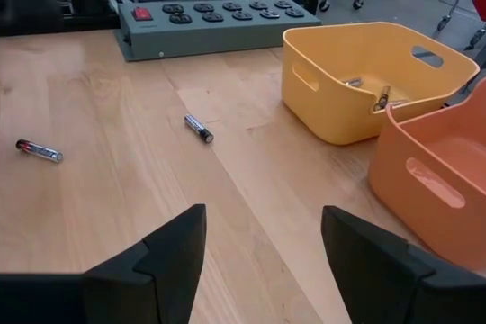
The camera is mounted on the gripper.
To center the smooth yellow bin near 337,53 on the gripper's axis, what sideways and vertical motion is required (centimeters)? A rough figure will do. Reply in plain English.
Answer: The alignment correction needed for the smooth yellow bin near 337,53 in gripper coordinates is 12 cm right and 6 cm up.
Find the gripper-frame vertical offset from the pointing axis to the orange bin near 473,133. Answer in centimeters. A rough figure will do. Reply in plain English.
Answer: In the gripper frame, the vertical correction needed to align with the orange bin near 473,133 is 3 cm down.
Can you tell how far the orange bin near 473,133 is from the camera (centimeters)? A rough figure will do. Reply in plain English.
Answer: Along the camera's viewing axis, the orange bin near 473,133 is 33 cm out.
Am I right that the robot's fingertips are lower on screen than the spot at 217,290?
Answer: No.
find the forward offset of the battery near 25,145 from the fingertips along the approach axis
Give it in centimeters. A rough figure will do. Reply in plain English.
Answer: Moving straight along its axis, the tool tip reaches the level of the battery near 25,145 after 15 cm.
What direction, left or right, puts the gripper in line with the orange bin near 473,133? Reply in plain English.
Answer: To bring the tool in line with the orange bin near 473,133, nudge it right.
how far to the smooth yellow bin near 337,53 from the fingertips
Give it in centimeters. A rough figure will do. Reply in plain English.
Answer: The distance separating the smooth yellow bin near 337,53 from the fingertips is 34 cm.
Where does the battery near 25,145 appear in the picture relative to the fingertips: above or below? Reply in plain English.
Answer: The battery near 25,145 appears above the fingertips in the picture.
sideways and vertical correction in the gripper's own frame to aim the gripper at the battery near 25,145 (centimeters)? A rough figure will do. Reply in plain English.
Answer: The sideways and vertical offset from the gripper's axis to the battery near 25,145 is 20 cm left and 2 cm down.
